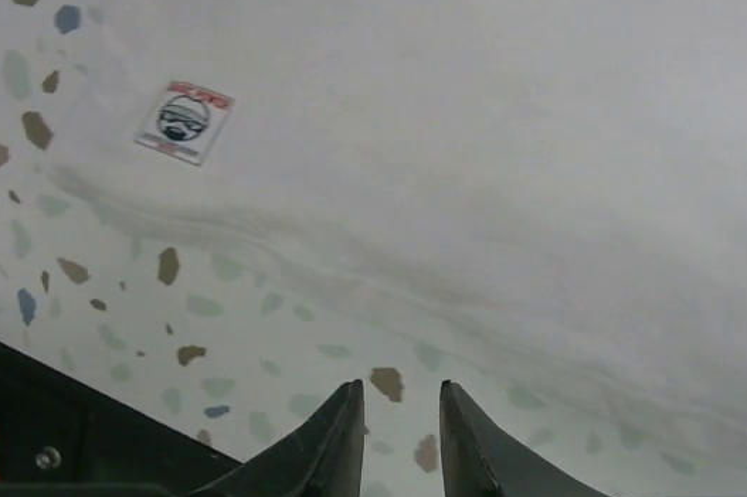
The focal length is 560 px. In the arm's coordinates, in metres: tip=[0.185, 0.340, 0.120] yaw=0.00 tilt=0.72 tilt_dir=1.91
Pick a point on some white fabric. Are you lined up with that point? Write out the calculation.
White fabric: pixel (590, 173)
Going straight down, the gripper lands at: (470, 323)
Offset right in the picture ≈ 0.047 m
Offset up in the picture ≈ 0.064 m
Picture right, in the arm's axes = (cos(yaw), sin(yaw)) = (cos(0.00), sin(0.00)) = (1.000, 0.000)
Picture up, in the arm's axes = (-sin(yaw), cos(yaw)) = (0.000, 1.000)
Move = offset right × picture right + offset up × picture up = 0.047 × (1.000, 0.000) + 0.064 × (0.000, 1.000) = (0.047, 0.064) m
Goal = tip + move = (0.185, 0.340) + (0.047, 0.064) = (0.232, 0.404) m
Length of the move = √(0.047² + 0.064²) = 0.079 m
Lined up (within 0.02 m)? 0.079 ≥ 0.02, so no
